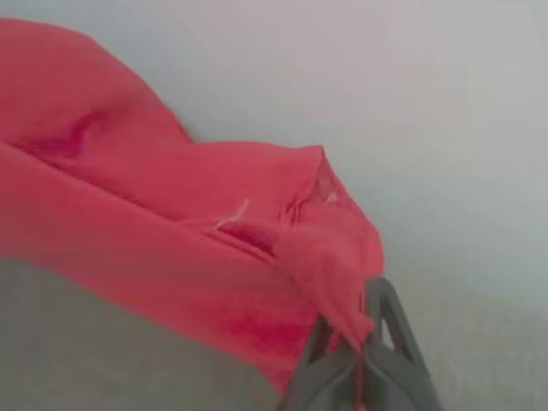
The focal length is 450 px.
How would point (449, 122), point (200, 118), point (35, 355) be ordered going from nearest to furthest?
point (35, 355)
point (449, 122)
point (200, 118)

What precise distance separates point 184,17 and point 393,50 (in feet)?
0.58

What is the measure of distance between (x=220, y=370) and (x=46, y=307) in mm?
87

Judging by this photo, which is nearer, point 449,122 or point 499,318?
point 499,318

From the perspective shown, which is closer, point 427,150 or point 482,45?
point 482,45

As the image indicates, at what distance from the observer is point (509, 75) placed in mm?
321

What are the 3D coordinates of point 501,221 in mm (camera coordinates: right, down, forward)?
(227, 16, 424)

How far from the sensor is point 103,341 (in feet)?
0.72

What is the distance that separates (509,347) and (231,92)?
0.32 m

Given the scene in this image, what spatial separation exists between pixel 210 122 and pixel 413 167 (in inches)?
8.06

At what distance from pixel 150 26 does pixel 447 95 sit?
0.26 m

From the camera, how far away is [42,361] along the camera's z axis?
21.3 cm

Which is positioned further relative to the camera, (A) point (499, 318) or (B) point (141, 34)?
(B) point (141, 34)

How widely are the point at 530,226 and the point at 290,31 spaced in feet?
0.95

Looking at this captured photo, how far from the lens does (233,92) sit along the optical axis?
43.3 cm

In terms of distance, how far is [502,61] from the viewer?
0.32 meters

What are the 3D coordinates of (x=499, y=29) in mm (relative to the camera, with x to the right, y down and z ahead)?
(159, -125, 300)

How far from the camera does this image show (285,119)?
43.4 centimetres

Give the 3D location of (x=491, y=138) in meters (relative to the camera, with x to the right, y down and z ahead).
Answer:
(0.185, -0.057, 0.364)

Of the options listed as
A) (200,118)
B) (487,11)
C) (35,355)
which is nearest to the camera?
(35,355)

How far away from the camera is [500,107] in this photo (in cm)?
34.1

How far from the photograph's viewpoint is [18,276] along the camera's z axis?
23.7 cm

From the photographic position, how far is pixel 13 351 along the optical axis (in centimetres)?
21.4
